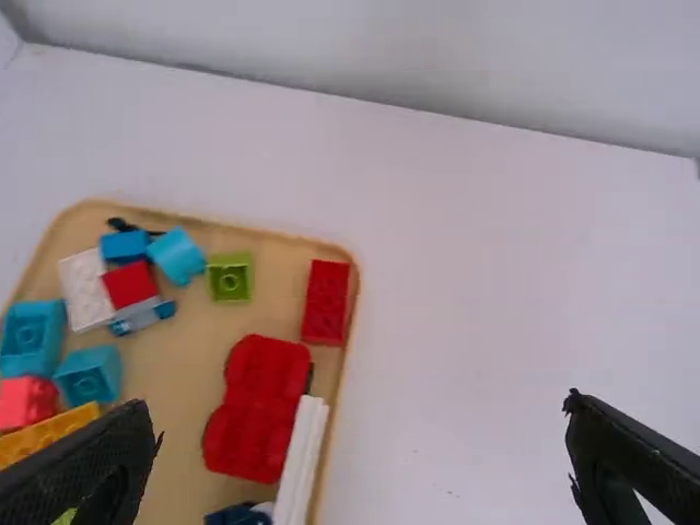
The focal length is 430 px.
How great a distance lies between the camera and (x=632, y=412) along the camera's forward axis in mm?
333

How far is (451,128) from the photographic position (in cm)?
43.9

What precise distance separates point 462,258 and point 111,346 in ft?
0.956

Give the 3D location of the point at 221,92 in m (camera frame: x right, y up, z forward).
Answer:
(-0.144, 0.181, 0.442)

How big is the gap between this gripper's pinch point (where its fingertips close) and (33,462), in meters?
0.059

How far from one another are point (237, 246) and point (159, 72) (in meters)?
0.231

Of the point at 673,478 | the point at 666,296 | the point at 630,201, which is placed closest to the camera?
the point at 673,478

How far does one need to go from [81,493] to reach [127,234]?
300 mm

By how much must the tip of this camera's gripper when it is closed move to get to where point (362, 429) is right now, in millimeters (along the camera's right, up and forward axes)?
(2, -87, 223)

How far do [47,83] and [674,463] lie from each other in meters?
0.566

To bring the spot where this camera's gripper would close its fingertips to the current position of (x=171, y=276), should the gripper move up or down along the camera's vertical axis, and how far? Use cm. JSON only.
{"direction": "up", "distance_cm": 2.7}

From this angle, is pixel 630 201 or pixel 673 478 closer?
pixel 673 478

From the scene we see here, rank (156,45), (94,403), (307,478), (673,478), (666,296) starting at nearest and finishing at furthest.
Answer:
(673,478)
(307,478)
(94,403)
(666,296)
(156,45)

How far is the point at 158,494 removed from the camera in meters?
0.290

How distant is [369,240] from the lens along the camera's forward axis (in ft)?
1.252

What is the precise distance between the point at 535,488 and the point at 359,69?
0.411 m

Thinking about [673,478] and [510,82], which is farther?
[510,82]

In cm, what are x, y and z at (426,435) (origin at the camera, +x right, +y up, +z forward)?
(5.0, -12.6, 31.8)

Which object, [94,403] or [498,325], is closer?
[94,403]

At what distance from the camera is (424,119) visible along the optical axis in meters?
0.443

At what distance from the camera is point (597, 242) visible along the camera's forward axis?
0.394m

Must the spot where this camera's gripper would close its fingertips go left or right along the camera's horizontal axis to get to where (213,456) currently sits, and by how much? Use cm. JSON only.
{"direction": "left", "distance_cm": 9.6}

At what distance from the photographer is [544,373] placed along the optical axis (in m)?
0.342

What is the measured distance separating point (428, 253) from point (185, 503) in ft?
0.874

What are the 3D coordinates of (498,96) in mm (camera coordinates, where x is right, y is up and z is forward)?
(145, 177, 443)

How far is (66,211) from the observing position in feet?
1.201

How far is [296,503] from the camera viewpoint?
0.257m
